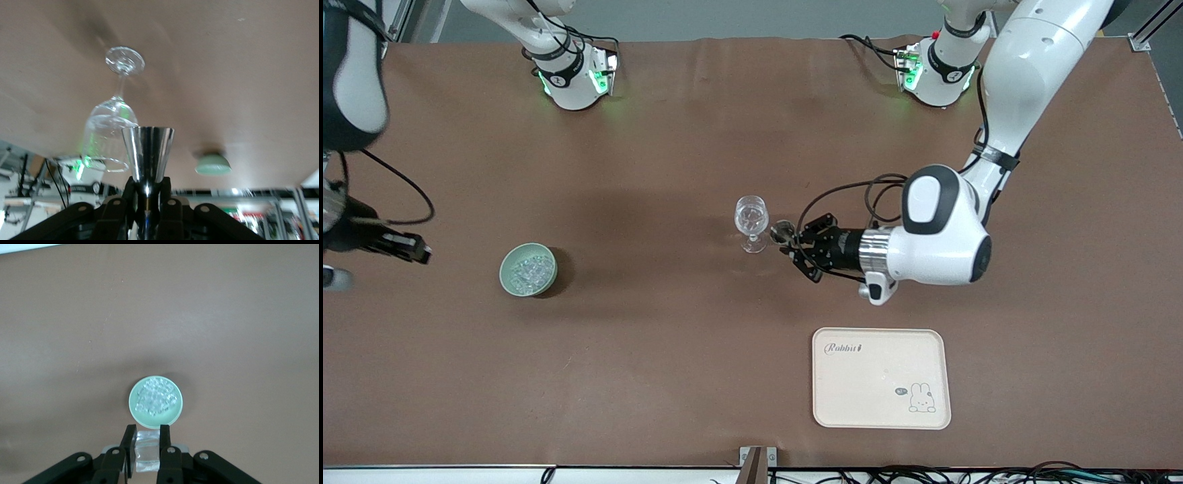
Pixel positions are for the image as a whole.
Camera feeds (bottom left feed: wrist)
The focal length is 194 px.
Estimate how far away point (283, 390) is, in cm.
52.8
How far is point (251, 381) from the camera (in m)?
0.526
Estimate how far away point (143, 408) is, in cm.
50.6
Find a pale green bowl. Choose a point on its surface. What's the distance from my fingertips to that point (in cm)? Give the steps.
Where the fingertips would meet: at (148, 435), depth ≈ 16.4 cm
Pale green bowl: at (133, 405), depth ≈ 49.7 cm
Forward = object depth - fingertip depth = 49.7 - 16.4 = 33.3 cm
Right of the fingertips ≈ -6.0 cm
Down from the fingertips ≈ 4.4 cm
Distance = √(forward² + right² + down²) = √(33.3² + (-6.0)² + 4.4²) = 34.1 cm
